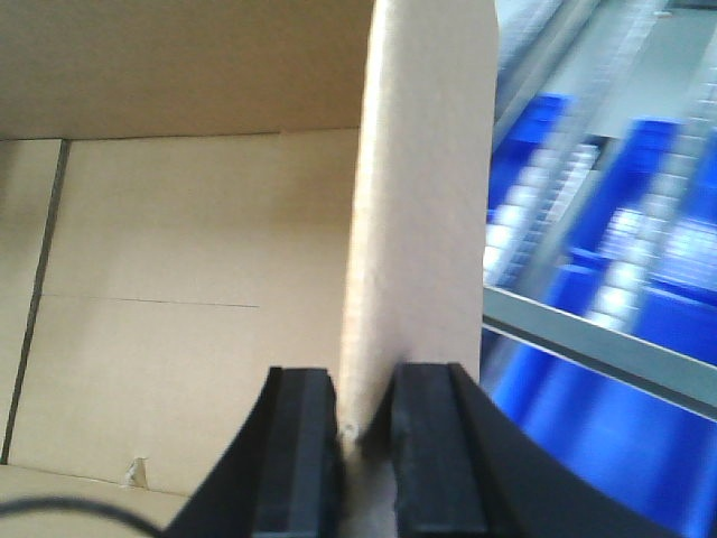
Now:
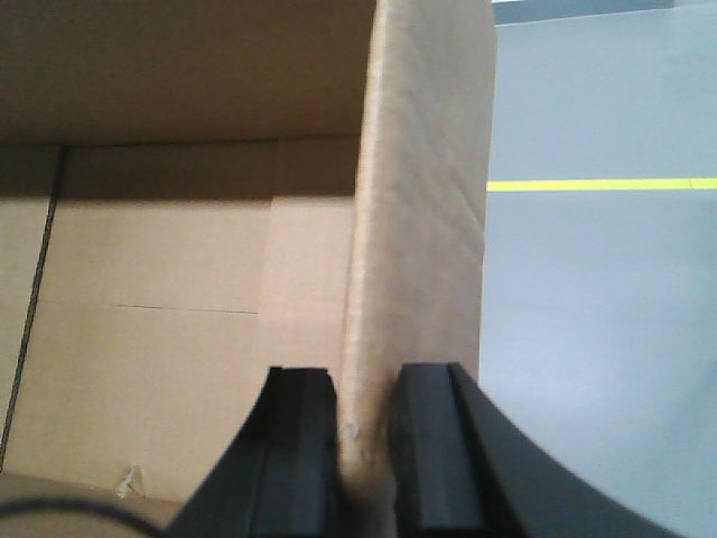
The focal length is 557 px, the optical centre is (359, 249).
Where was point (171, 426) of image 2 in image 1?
[173, 425]
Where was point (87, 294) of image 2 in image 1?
[89, 293]
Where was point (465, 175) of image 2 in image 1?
[467, 174]
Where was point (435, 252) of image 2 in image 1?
[436, 252]
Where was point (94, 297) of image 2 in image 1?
[96, 296]
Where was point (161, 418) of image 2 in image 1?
[163, 417]
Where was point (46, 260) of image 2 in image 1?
[48, 259]
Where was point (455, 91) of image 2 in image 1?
[457, 89]
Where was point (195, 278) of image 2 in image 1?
[197, 277]
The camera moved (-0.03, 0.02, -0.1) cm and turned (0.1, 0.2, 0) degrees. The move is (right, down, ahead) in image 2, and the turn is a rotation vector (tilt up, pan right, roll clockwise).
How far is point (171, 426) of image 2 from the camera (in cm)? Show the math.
In image 1: (173, 425)
Lens distortion: small
Without the rotation = (173, 425) rotated by (-0.1, -0.2, 0) degrees = (171, 426)
Parallax in x = 171 - 171 = 0 px, too small to triangulate
Estimated depth ≈ 36.1 cm
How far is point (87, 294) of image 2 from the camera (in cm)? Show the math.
In image 1: (89, 293)
Lens distortion: small
Without the rotation = (89, 293) rotated by (-0.1, -0.2, 0) degrees = (87, 294)
Parallax in x = 87 - 87 = 0 px, too small to triangulate
Estimated depth ≈ 40.8 cm
